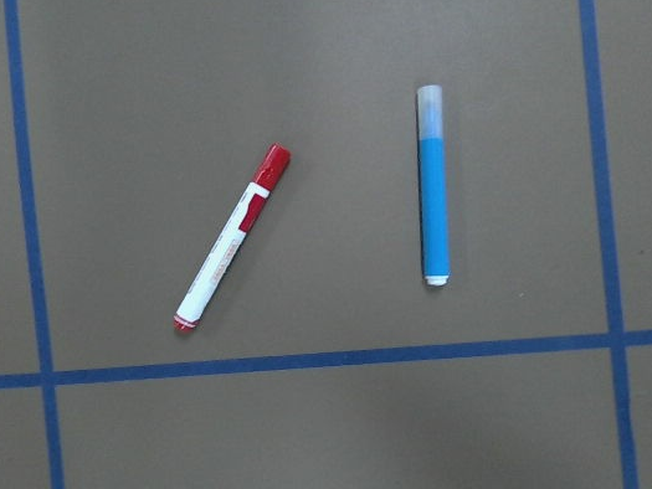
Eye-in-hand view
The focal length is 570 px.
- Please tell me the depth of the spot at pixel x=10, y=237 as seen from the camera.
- 405 millimeters
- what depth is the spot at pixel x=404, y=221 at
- 393 millimeters
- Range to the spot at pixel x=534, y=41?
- 390 millimeters
